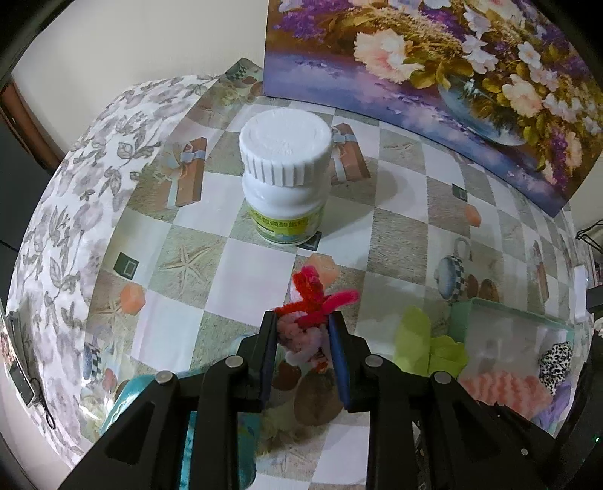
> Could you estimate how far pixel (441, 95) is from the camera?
20.1 centimetres.
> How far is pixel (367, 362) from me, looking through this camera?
7.4 centimetres.
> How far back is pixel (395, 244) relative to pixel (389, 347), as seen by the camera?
3.0 centimetres.
